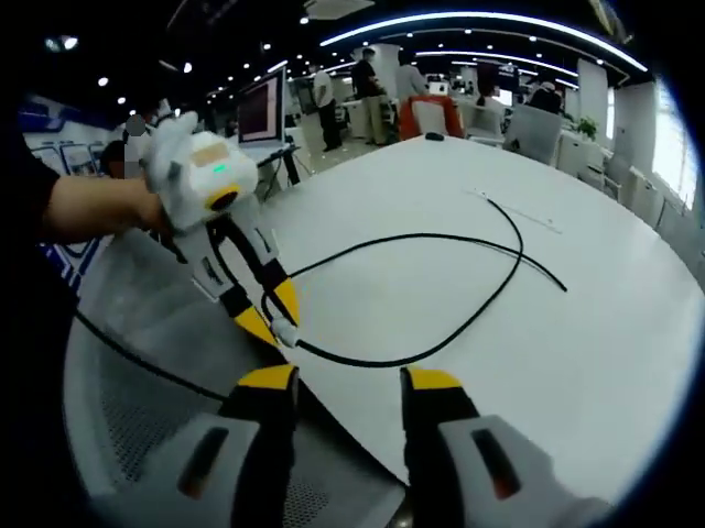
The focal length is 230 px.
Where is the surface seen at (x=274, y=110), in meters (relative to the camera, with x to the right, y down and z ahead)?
(-0.219, -0.442, 0.523)

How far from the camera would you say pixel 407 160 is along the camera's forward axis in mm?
762

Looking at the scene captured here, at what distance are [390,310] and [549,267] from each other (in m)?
0.319

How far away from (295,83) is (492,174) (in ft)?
19.379

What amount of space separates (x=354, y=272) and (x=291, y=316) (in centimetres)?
19.2

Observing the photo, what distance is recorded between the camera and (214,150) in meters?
0.120

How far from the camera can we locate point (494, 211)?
1.525 feet

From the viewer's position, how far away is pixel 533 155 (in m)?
0.943

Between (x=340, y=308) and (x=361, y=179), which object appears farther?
(x=361, y=179)

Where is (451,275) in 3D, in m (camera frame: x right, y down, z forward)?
(0.159, 0.015, 0.350)

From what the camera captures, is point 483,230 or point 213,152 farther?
point 483,230

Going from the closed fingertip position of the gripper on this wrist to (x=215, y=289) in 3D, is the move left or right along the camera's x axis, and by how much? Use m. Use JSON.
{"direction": "left", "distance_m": 0.117}

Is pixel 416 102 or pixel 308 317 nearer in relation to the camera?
pixel 308 317

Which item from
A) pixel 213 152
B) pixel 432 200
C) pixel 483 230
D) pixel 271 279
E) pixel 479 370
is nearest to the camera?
pixel 213 152

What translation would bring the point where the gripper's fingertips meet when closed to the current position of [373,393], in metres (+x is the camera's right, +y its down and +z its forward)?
(0.021, 0.086, 0.115)

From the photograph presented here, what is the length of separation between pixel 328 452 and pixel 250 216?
24.5 cm

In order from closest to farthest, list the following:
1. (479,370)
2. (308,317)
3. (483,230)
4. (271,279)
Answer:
(271,279) < (479,370) < (308,317) < (483,230)

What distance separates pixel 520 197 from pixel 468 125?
2112 mm

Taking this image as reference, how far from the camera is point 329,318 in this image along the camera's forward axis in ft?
1.076

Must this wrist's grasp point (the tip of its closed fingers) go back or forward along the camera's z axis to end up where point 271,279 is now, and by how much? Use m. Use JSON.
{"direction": "forward", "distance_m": 0.075}

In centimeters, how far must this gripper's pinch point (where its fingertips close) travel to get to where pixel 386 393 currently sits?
14.5

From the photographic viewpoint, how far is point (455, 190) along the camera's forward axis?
55.3 centimetres

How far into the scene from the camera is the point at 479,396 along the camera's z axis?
0.684ft

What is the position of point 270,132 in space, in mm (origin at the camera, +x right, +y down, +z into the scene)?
(-240, -394, 570)

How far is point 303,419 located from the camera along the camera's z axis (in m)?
0.216

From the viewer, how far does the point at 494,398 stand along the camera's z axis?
0.201 m

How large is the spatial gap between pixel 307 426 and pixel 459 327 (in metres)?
0.228
